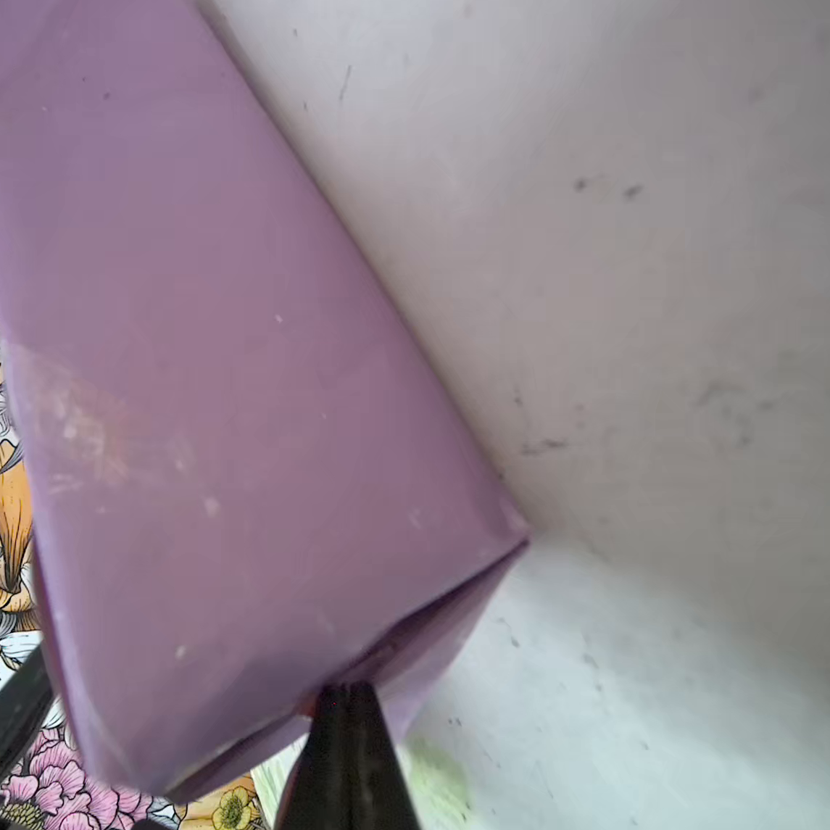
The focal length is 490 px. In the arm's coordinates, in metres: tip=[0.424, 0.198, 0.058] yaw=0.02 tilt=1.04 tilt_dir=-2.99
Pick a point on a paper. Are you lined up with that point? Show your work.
Paper: pixel (192, 350)
Going straight down, the gripper lands at: (341, 712)
Gap right in the picture ≈ -0.043 m
Gap up in the picture ≈ 0.057 m
Picture right, in the arm's axes = (cos(yaw), sin(yaw)) = (cos(0.02), sin(0.02)) = (1.000, 0.020)
Picture up, in the arm's axes = (-sin(yaw), cos(yaw)) = (-0.020, 1.000)
Move = gap right · picture right + gap up · picture up = -0.043 · (1.000, 0.020) + 0.057 · (-0.020, 1.000) = (-0.044, 0.056) m
Goal = tip + move = (0.424, 0.198) + (-0.044, 0.056) = (0.380, 0.254) m
Distance to move = √((-0.044)² + 0.056²) = 0.071 m
Lined up (within 0.02 m)? 0.071 ≥ 0.02, so no
